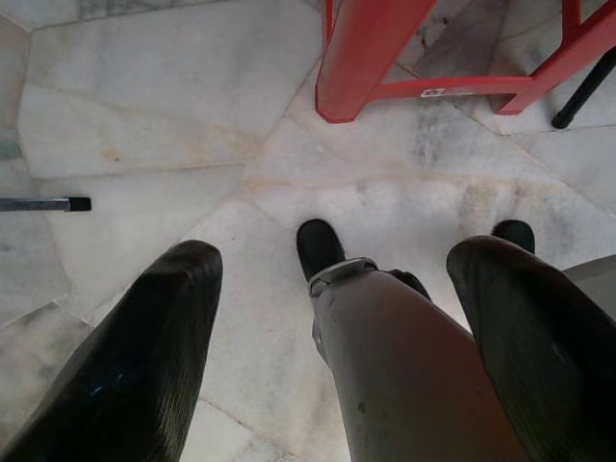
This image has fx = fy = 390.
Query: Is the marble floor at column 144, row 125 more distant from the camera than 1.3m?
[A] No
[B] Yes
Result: [A]
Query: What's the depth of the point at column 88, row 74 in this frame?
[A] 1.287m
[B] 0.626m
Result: [B]
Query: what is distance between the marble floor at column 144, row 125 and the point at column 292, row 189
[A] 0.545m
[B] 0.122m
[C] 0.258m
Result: [C]
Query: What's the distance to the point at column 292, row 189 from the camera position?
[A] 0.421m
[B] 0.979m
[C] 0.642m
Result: [C]
